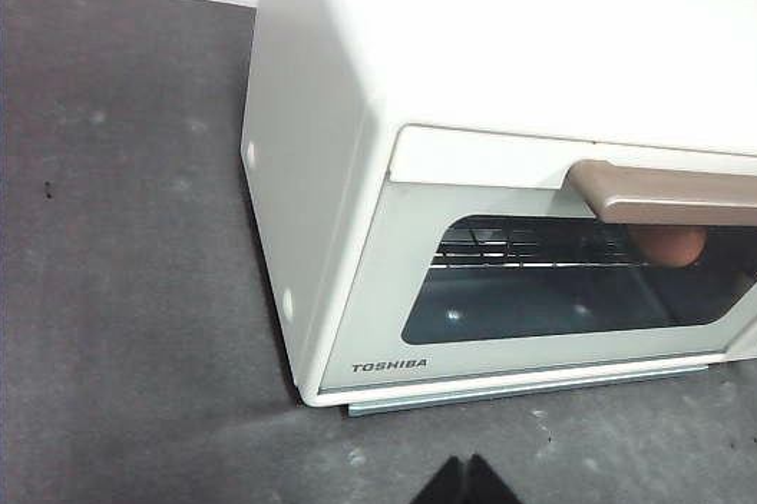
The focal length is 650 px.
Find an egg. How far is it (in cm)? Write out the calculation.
Location: (667, 245)
Endpoints: (635, 246), (704, 246)
Size in the image = 704 − 635 = 69 px
Real size ≈ 3.3 cm
Depth = focal length × real size ÷ size in the image = 650 × 3.3 ÷ 69 = 31.1 cm
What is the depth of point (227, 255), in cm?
41.3
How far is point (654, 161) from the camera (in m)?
0.265
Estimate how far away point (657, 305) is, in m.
0.497
